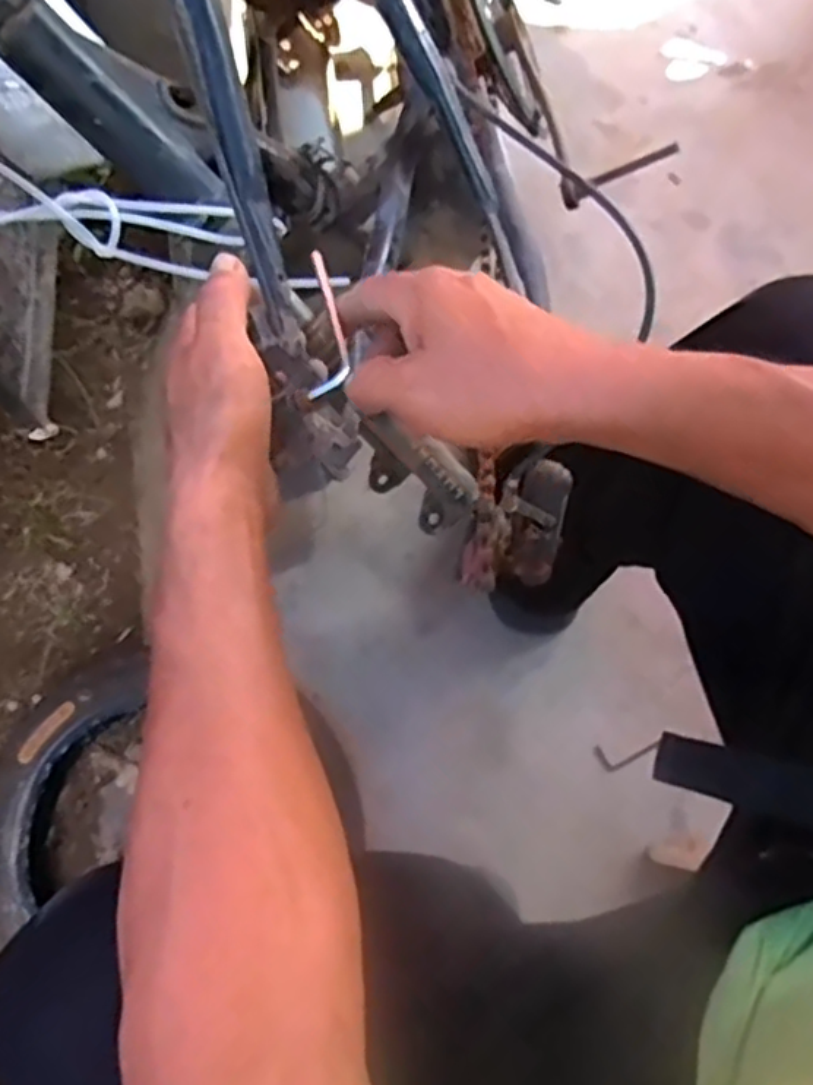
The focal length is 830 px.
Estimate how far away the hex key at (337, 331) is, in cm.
42.2
